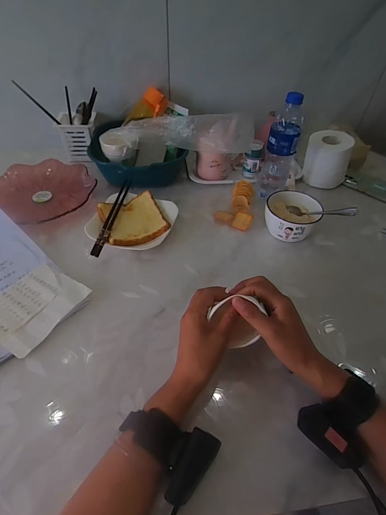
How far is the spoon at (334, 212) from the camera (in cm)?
53.4
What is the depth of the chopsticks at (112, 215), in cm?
55.8
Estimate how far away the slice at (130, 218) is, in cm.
56.1
